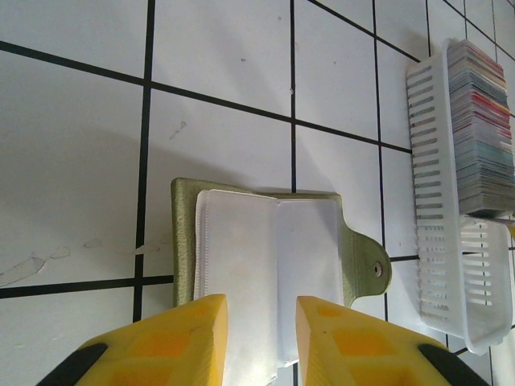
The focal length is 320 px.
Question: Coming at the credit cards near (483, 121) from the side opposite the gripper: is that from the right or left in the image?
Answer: right

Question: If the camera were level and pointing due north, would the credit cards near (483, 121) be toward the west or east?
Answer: east

